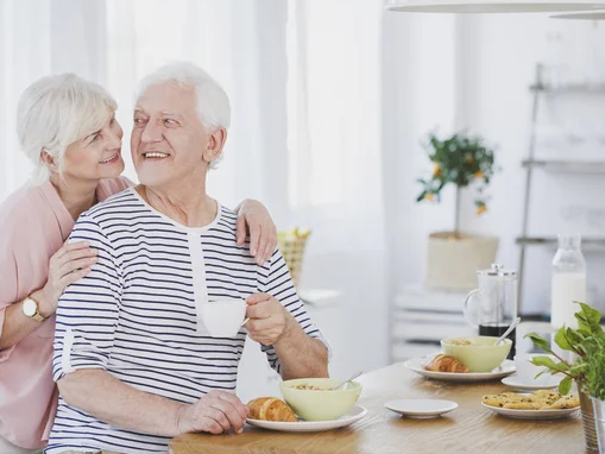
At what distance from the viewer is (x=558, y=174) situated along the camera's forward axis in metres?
6.20

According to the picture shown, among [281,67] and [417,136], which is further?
[417,136]

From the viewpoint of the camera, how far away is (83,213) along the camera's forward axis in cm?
252

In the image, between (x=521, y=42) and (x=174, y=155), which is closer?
(x=174, y=155)

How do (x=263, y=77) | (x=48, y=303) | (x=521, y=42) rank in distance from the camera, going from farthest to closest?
(x=521, y=42) > (x=263, y=77) > (x=48, y=303)

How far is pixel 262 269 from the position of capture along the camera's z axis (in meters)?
2.69

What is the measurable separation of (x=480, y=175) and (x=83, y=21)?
8.20ft

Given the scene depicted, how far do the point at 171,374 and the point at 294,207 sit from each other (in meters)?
2.48

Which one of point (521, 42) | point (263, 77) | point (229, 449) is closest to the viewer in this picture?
point (229, 449)

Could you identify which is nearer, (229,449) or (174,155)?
(229,449)

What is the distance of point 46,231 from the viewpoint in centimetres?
257

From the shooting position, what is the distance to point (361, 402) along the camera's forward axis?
2.48 meters

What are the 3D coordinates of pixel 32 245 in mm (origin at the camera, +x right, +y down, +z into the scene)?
(-572, 39, 2548)

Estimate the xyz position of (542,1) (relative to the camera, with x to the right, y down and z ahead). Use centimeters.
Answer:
(40, -37, 198)

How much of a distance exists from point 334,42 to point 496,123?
1.35 m

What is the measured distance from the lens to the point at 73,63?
3.37 m

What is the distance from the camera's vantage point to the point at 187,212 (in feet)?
8.60

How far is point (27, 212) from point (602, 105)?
4161mm

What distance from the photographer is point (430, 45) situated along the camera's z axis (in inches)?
246

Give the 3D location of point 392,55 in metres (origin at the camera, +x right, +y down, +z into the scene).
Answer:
(0.46, -0.87, 6.04)

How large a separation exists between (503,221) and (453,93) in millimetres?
732

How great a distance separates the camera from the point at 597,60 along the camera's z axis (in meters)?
6.07

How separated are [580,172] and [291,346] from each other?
3851mm
